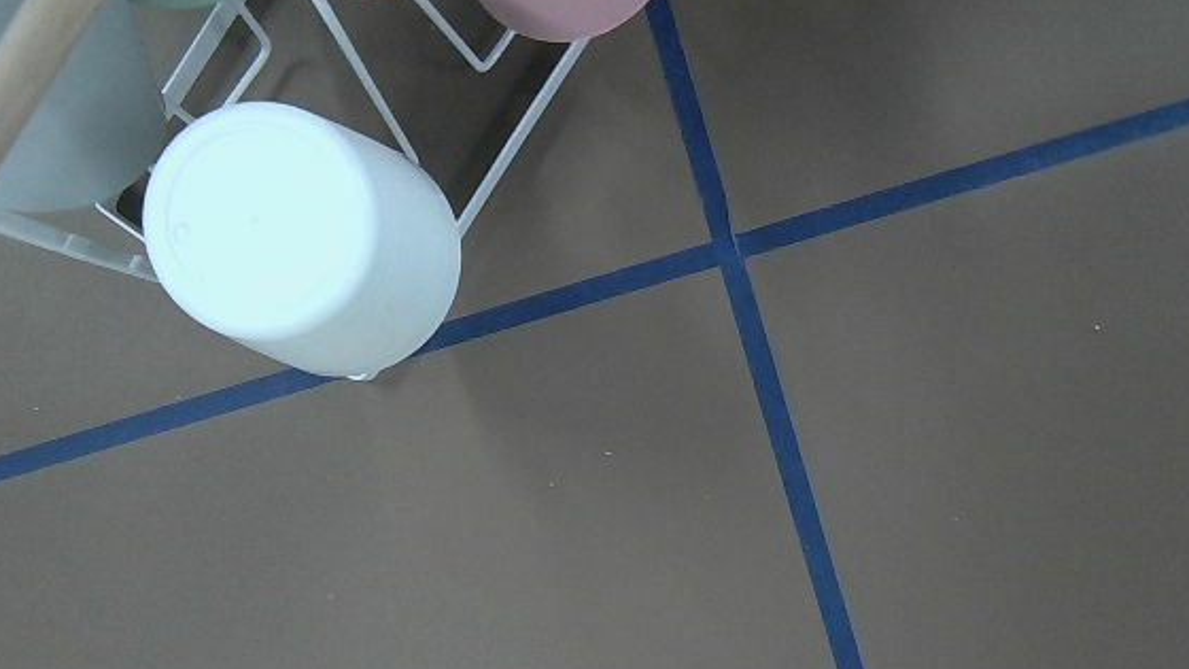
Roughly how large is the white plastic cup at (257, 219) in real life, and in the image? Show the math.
Real span ~ 8.7 cm
Edge pixels: (153, 172), (448, 306)
Span in pixels = sqrt((448 - 153)**2 + (306 - 172)**2) = 324 px
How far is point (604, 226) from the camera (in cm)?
39.1
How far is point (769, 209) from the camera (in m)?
0.386
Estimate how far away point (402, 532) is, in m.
0.399
